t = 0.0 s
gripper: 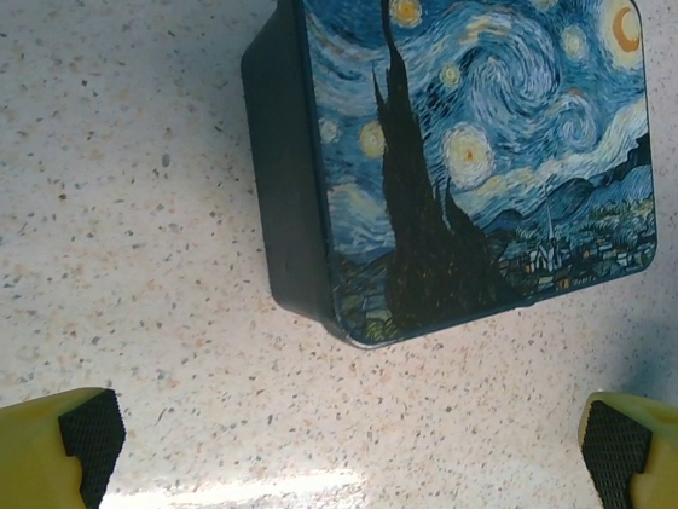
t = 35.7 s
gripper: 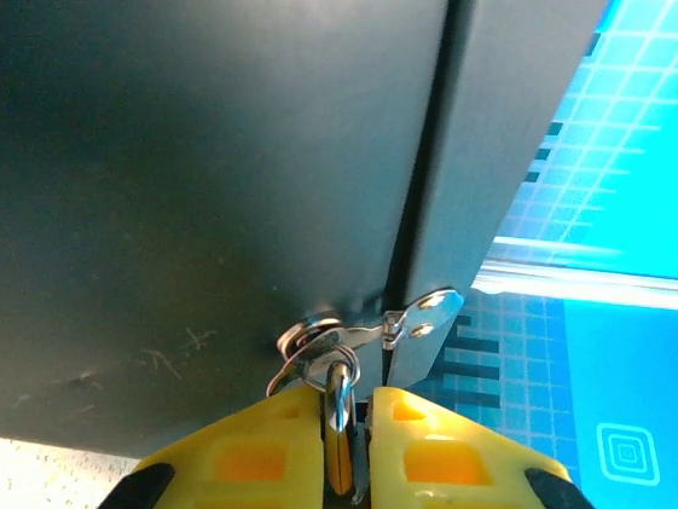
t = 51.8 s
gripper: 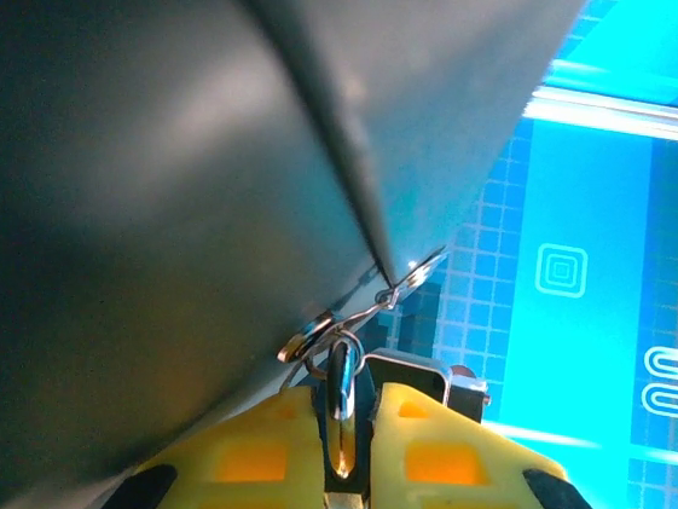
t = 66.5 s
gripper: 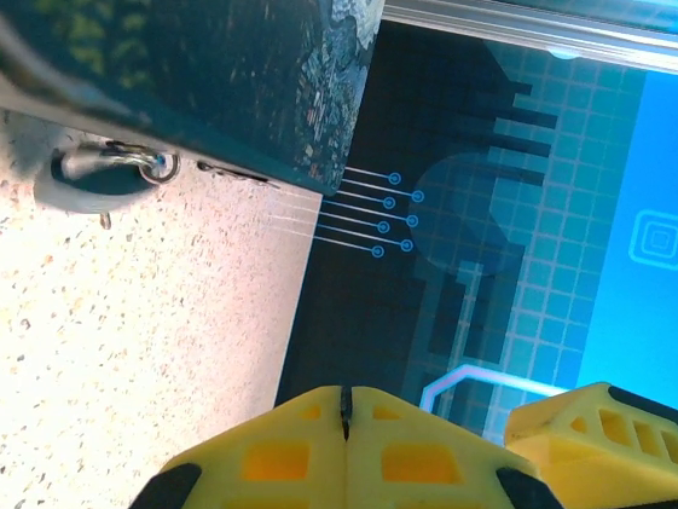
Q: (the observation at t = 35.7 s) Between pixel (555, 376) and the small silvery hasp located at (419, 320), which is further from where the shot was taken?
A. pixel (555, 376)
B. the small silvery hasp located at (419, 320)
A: A
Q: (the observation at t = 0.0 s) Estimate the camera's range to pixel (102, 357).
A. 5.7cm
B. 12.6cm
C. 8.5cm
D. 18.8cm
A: D
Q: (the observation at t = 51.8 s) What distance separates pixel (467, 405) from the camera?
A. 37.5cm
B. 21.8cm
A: B
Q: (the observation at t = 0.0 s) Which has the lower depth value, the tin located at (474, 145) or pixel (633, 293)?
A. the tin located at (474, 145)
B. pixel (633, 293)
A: A
